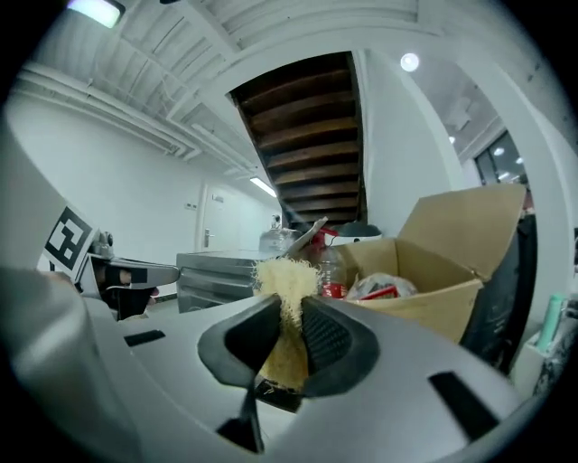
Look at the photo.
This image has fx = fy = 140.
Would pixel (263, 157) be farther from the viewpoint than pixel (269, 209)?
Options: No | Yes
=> No
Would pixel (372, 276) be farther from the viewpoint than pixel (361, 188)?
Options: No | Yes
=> No
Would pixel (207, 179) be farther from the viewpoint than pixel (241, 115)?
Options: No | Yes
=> Yes
